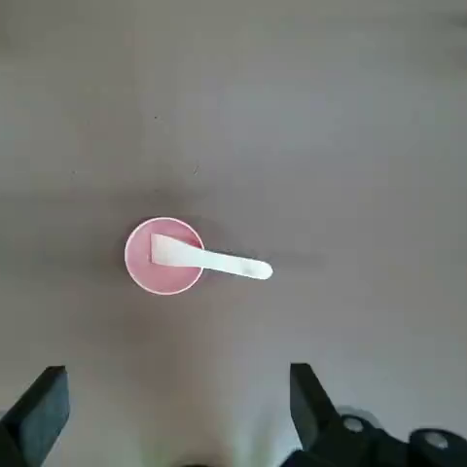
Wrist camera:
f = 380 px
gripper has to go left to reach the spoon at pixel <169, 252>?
Yep.
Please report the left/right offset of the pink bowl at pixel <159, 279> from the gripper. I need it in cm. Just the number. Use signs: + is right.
-6.2
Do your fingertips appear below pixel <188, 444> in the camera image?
Nope.
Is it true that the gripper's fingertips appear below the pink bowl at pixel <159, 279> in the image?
Yep.
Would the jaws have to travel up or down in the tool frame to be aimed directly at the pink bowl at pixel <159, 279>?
down
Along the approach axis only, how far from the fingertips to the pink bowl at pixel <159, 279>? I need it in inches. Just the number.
17.1
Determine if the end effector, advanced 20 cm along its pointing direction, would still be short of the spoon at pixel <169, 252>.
Yep.
